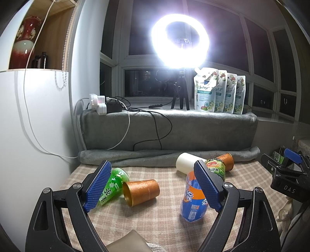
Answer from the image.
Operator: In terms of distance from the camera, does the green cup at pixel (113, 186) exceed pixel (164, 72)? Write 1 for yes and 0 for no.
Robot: 0
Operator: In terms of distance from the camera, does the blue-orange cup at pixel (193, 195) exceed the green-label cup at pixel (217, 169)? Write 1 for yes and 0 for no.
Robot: 0
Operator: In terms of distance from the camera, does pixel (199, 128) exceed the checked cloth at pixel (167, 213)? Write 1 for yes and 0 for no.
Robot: 1
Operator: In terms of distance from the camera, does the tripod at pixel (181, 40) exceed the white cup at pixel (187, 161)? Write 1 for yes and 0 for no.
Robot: 1
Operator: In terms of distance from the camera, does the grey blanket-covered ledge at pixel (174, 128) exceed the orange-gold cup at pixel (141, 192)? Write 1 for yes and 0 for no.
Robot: 1
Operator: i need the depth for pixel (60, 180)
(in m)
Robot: About 0.324 m.
